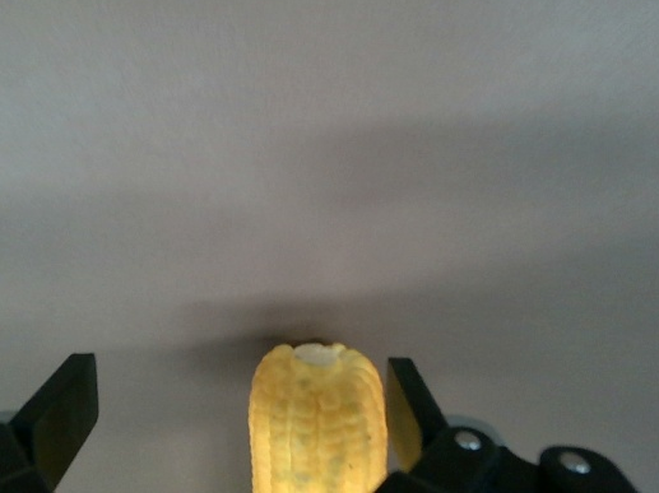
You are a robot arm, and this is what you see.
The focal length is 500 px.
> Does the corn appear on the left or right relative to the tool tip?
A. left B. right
B. right
